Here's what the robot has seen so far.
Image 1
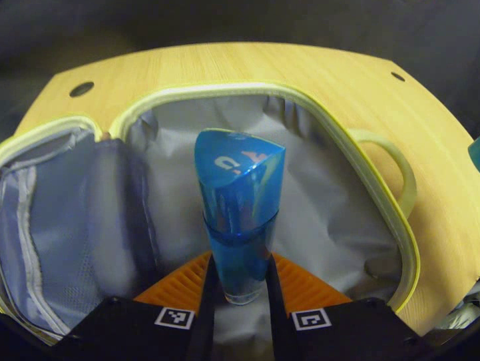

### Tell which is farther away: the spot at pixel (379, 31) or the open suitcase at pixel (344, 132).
spot at pixel (379, 31)

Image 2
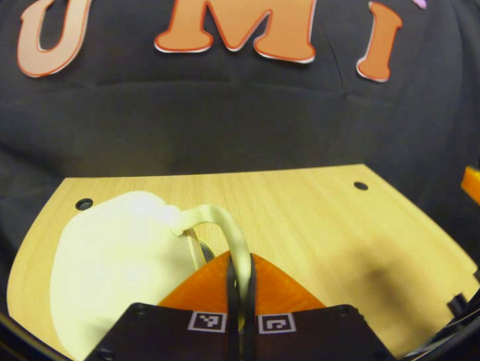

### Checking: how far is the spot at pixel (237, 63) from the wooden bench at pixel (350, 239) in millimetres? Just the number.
575

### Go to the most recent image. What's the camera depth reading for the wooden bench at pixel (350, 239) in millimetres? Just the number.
483

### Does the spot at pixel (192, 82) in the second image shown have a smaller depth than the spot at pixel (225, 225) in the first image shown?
No.

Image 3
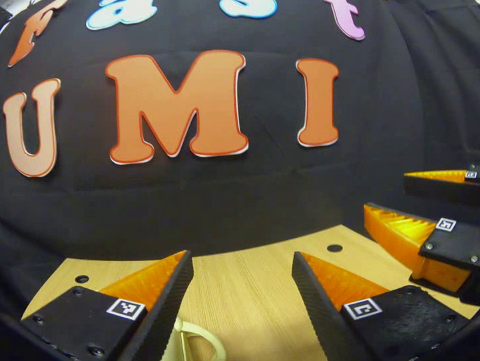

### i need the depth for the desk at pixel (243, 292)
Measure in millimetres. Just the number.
543

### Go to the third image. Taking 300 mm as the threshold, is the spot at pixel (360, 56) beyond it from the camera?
Yes.

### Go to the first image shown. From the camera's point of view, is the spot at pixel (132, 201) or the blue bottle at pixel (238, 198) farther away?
spot at pixel (132, 201)

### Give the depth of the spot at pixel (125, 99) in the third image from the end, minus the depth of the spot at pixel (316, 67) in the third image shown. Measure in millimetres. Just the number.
-243

